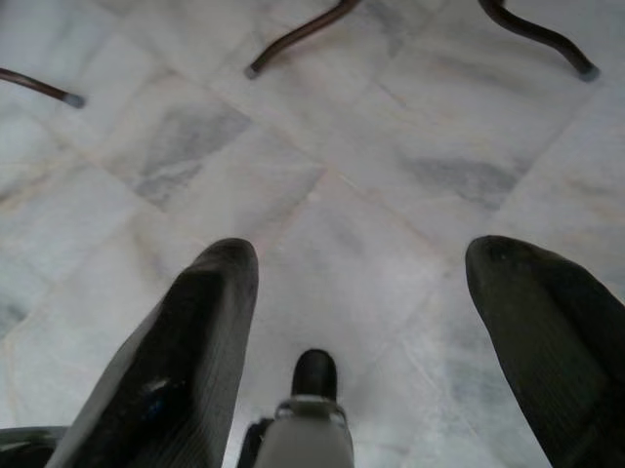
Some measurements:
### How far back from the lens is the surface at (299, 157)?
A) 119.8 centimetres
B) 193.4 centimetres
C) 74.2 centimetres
C

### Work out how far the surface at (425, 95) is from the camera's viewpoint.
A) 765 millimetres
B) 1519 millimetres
A

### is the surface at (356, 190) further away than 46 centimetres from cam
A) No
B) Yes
B

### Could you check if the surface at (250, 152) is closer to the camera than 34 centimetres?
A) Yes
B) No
B

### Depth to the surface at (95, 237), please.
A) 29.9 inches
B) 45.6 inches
A

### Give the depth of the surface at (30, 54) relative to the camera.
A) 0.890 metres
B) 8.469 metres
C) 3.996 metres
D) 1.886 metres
A

